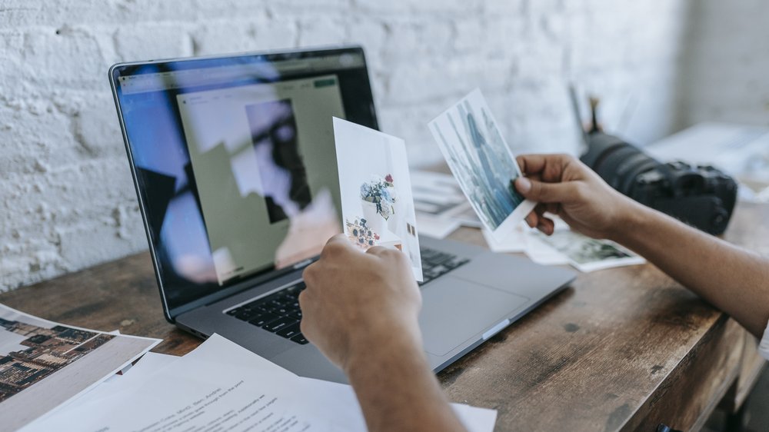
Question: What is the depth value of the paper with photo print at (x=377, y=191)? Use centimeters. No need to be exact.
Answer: roughly 62 cm

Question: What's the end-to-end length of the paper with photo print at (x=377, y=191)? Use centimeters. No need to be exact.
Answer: roughly 14 cm

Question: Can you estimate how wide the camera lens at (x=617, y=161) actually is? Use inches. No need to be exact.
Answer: roughly 3 in

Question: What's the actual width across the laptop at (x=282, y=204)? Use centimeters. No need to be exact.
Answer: roughly 30 cm

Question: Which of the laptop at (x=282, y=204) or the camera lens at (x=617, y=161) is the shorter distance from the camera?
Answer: the laptop

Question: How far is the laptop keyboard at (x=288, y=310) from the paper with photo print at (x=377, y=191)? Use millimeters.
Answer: roughly 147 mm

